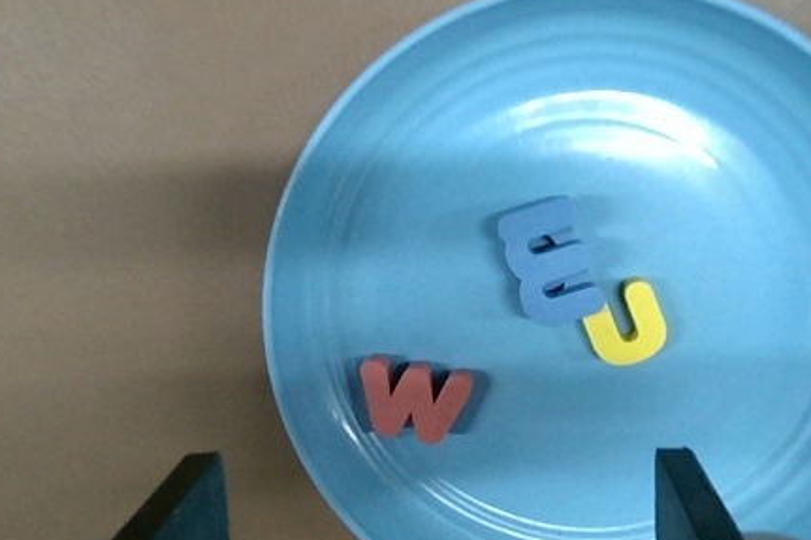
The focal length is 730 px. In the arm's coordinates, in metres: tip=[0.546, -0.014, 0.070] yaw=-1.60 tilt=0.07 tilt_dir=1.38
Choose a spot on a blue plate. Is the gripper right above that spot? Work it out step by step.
Blue plate: at (734, 174)
Spot straight below the gripper: (469, 359)
Offset right in the picture ≈ 0.082 m
Offset up in the picture ≈ 0.058 m
Picture right, in the arm's axes = (cos(yaw), sin(yaw)) = (cos(-1.60), sin(-1.60)) = (-0.029, -1.000)
Picture up, in the arm's axes = (-sin(yaw), cos(yaw)) = (1.000, -0.029)
Move = offset right × picture right + offset up × picture up = 0.082 × (-0.029, -1.000) + 0.058 × (1.000, -0.029) = (0.056, -0.084) m
Goal = tip + move = (0.546, -0.014) + (0.056, -0.084) = (0.602, -0.098) m
Distance to move = √(0.056² + (-0.084)²) = 0.101 m
Lined up (within 0.02 m)? 0.101 ≥ 0.02, so no
